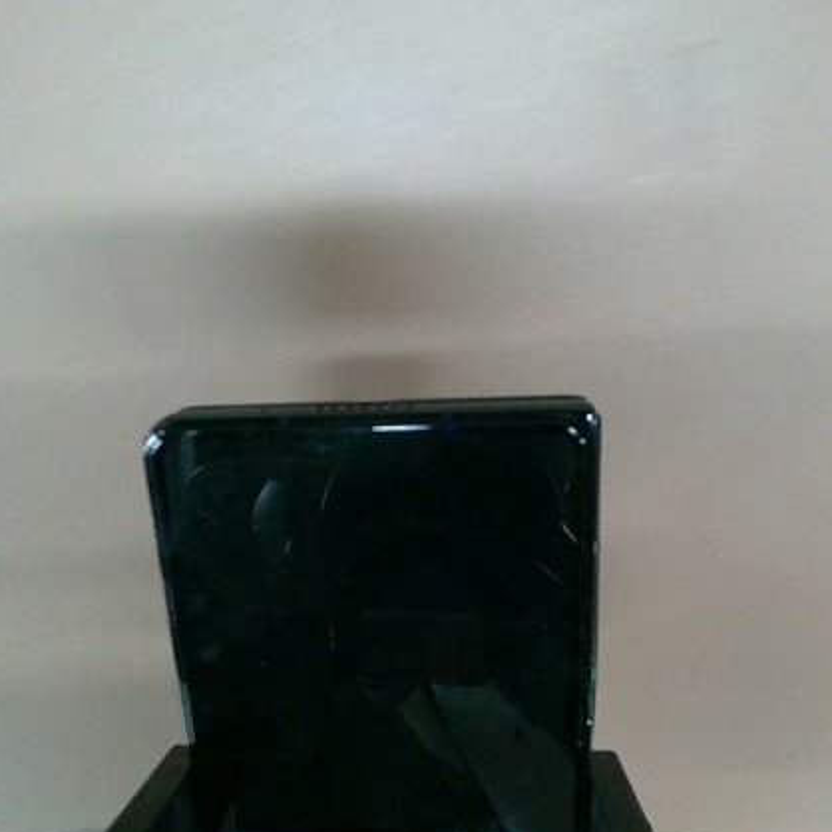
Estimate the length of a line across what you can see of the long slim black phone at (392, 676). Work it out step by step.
Actual size ≈ 7.0 cm
Edges: (180, 676), (594, 676)
Size in pixels = 594 - 180 = 414 px
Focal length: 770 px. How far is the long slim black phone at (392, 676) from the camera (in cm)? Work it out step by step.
Depth = focal length · actual size / size in pixels = 770 · 7.0 / 414 = 13.0 cm
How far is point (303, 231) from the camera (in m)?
0.200
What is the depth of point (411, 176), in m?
0.196
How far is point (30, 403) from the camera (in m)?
0.213
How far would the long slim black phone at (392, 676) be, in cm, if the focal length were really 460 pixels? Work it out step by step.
Depth = focal length · actual size / size in pixels = 460 · 7.0 / 414 = 7.8 cm
